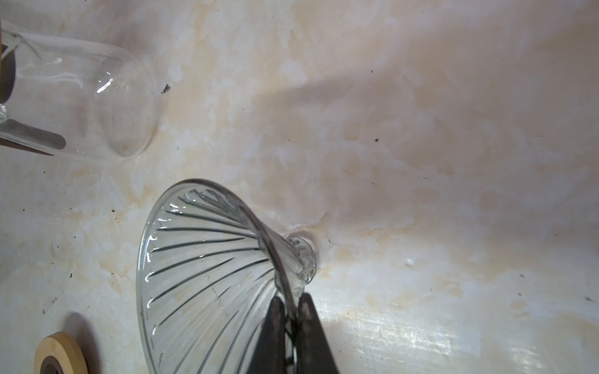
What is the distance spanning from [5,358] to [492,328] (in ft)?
2.217

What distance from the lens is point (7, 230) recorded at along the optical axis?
1.294 feet

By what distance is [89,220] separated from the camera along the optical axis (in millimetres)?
292

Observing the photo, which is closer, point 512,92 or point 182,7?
point 512,92

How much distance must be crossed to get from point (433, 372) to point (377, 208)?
0.092 m

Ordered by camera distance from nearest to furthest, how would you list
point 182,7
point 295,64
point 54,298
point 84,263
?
1. point 295,64
2. point 182,7
3. point 84,263
4. point 54,298

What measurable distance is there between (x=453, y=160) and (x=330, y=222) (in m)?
0.081

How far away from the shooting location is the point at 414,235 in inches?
5.92

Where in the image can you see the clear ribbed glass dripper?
(210, 282)

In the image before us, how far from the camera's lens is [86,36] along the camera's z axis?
0.289 metres

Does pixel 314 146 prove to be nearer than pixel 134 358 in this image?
Yes

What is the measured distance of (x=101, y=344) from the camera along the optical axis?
0.944 ft

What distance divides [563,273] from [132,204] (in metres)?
0.336

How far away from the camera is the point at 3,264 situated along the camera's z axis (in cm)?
40.2

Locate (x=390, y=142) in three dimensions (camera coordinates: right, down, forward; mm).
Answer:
(57, -27, 153)

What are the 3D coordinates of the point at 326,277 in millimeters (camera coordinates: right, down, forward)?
(18, 58, 174)

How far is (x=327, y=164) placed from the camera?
17.0cm

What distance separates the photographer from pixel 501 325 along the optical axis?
0.136 m
